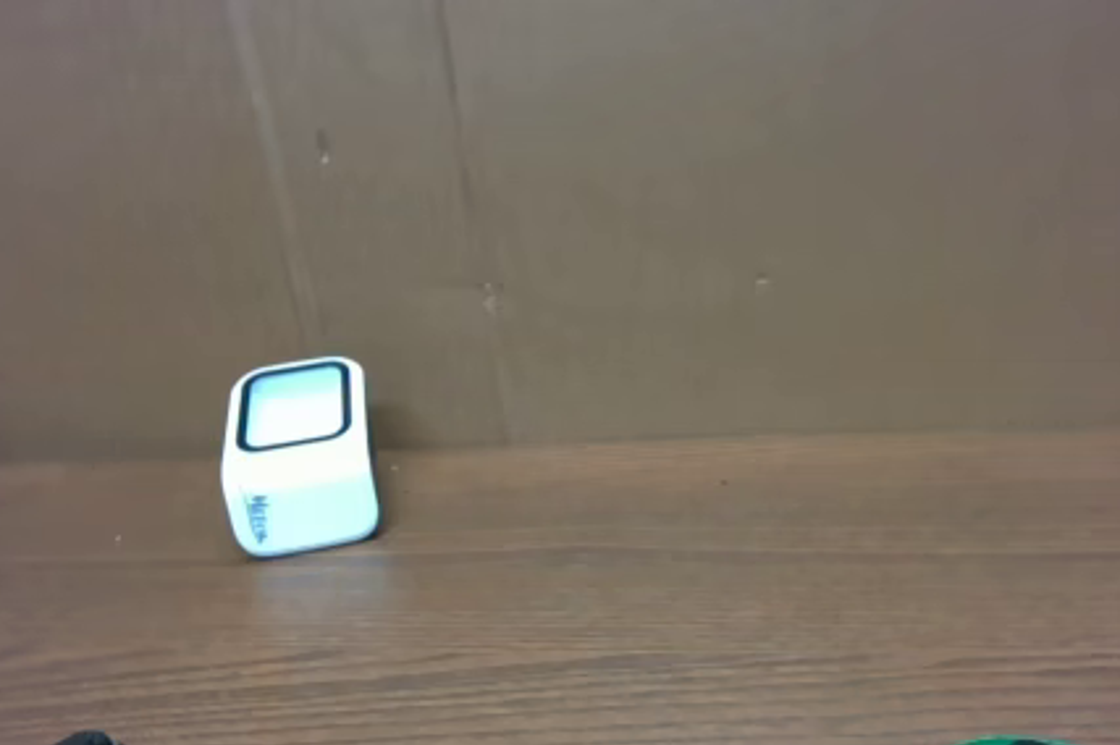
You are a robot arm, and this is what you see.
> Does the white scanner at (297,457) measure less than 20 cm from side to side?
Yes.
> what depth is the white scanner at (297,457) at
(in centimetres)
52 cm.
